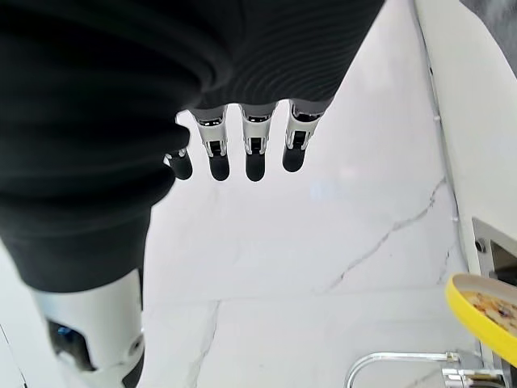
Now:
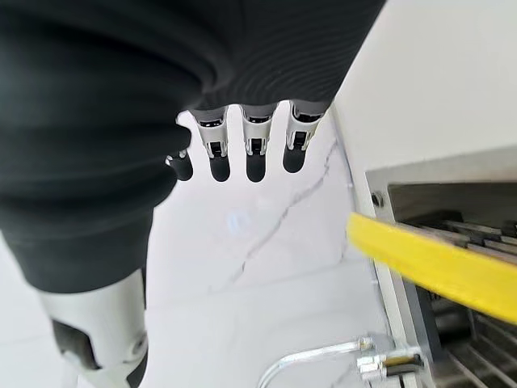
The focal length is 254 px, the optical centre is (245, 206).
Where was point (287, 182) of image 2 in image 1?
[387, 209]
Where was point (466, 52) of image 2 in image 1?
out of view
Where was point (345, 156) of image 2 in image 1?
[453, 192]
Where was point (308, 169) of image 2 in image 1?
[409, 199]
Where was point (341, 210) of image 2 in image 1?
[444, 240]
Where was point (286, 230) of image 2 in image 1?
[385, 252]
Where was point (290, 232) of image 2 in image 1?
[389, 253]
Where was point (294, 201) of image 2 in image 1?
[395, 228]
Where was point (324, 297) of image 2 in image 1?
[418, 314]
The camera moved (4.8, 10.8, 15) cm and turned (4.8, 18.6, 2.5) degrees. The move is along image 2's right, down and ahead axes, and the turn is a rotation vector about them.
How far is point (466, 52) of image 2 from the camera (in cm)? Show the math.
In image 1: out of view, so can't triangulate
Depth: about 22.9 cm
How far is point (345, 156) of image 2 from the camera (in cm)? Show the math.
In image 1: (453, 192)
Lens distortion: small
Corrected for the turn = (453, 192) rotated by (-4.8, -18.6, -2.5) degrees = (341, 208)
Parallax in y = 208 - 156 = 52 px
Pixels from centre = 208 - 206 = 2 px
Depth = (focal length * move down - pixels from centre * move ahead) / parallax = (254 * 10.8 - 2 * 15) / 52 = (2743.2 - 30) / 52 = 2713.2 / 52 = 52.2 cm
